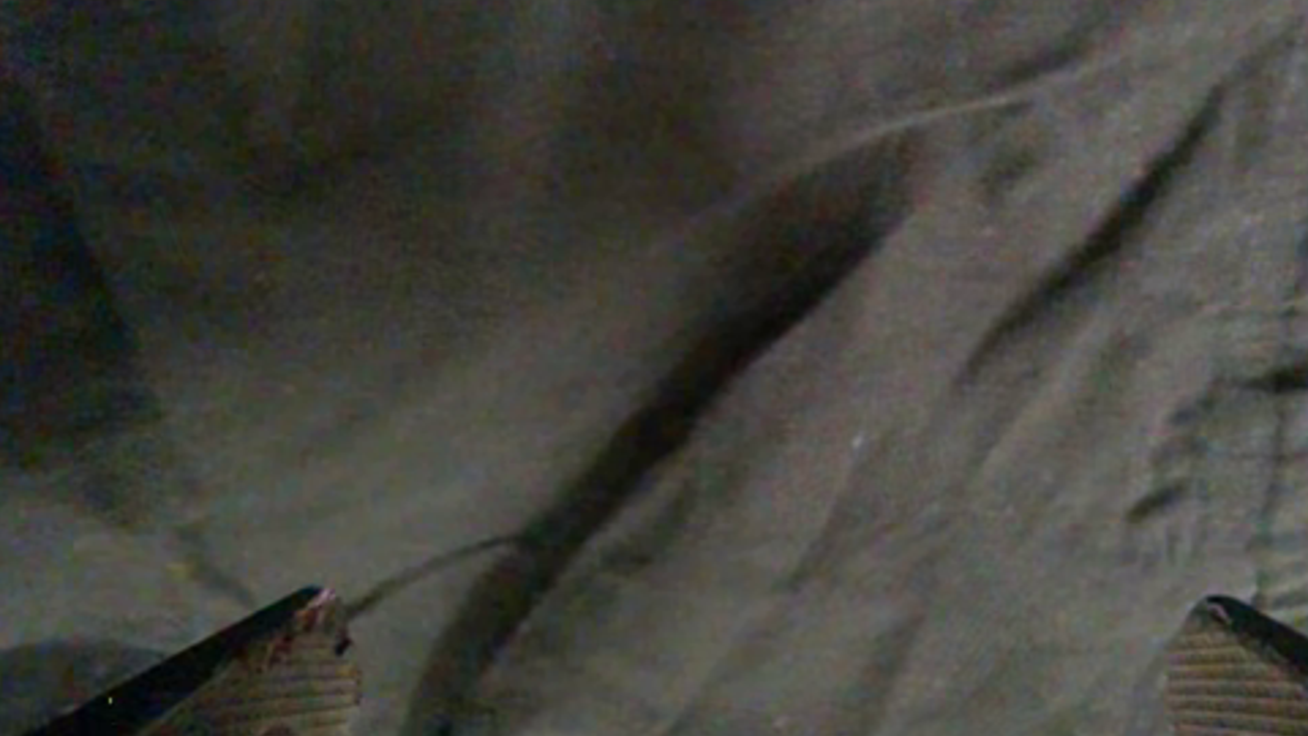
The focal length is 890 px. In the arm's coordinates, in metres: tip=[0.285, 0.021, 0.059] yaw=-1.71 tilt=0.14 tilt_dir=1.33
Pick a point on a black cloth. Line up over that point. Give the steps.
Black cloth: at (908, 233)
Going straight down, the gripper lands at: (818, 353)
Gap right in the picture: about 0.015 m
Gap up in the picture: about 0.023 m
Picture right, in the arm's axes = (cos(yaw), sin(yaw)) = (cos(-1.71), sin(-1.71)) = (-0.139, -0.990)
Picture up, in the arm's axes = (-sin(yaw), cos(yaw)) = (0.990, -0.139)
Move = gap right * picture right + gap up * picture up = 0.015 * (-0.139, -0.990) + 0.023 * (0.990, -0.139) = (0.021, -0.018) m
New position = tip + move = (0.285, 0.021) + (0.021, -0.018) = (0.306, 0.003) m
Length of the move = sqrt(0.021^2 + (-0.018)^2) = 0.028 m
Lined up to begin with (within 0.02 m)? 0.028 >= 0.02, so no
